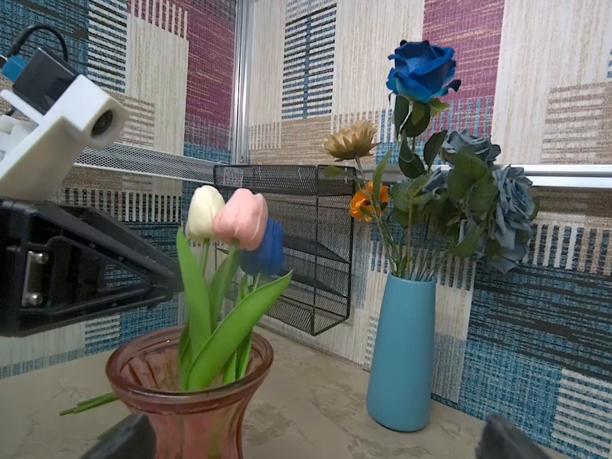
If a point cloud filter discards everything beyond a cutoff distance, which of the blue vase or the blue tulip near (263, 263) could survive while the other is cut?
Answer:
The blue tulip
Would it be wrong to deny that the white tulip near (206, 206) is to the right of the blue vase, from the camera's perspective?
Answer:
No
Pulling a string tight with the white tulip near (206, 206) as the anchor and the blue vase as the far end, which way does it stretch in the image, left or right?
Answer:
Right
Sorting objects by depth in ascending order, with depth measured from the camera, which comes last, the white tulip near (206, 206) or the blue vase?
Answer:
The blue vase
